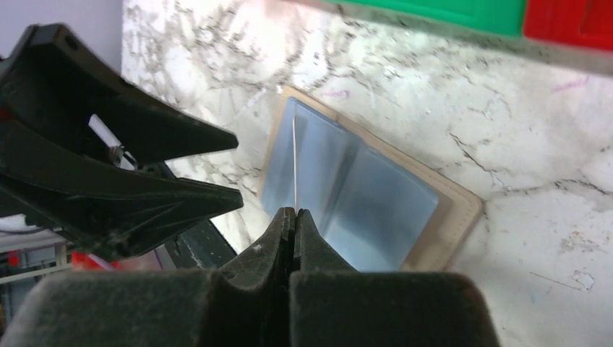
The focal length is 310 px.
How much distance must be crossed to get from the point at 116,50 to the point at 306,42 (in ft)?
1.804

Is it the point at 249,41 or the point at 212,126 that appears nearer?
the point at 212,126

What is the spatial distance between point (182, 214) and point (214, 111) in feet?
0.559

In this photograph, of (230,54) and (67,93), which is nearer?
(67,93)

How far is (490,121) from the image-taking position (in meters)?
0.141

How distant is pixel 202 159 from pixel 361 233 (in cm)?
24.2

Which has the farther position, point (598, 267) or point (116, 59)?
point (116, 59)

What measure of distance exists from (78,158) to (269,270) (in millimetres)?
121

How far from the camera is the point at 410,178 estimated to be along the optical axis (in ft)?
0.538

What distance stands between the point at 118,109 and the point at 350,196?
0.149 metres

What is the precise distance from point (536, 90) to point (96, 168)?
7.79 inches

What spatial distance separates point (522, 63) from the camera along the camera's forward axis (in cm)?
13.0

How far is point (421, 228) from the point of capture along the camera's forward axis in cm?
15.8

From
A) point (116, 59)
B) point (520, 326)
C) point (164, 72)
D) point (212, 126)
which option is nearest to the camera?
point (520, 326)

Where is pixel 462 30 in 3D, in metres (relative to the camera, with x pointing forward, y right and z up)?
(0.146, 0.072, 0.068)

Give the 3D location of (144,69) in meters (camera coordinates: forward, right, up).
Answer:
(0.491, -0.258, 0.167)

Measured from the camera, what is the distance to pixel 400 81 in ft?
0.563

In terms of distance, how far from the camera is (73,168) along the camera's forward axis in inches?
5.46

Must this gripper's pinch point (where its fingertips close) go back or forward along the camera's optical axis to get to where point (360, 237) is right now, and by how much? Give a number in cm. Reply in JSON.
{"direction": "forward", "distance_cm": 4.1}

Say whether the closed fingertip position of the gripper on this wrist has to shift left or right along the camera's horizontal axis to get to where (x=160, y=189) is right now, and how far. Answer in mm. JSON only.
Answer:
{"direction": "left", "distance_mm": 74}

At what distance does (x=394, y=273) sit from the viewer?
3.4cm

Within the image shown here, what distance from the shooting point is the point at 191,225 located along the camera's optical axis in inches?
7.83

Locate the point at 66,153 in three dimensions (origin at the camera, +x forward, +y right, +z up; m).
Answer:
(0.139, -0.108, 0.010)

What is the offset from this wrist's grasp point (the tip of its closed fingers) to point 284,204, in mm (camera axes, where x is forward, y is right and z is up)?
(97, -14, -4)

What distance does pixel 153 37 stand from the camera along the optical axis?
0.448m

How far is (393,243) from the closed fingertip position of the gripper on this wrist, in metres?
0.059

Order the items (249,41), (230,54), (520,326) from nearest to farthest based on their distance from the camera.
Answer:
1. (520,326)
2. (249,41)
3. (230,54)
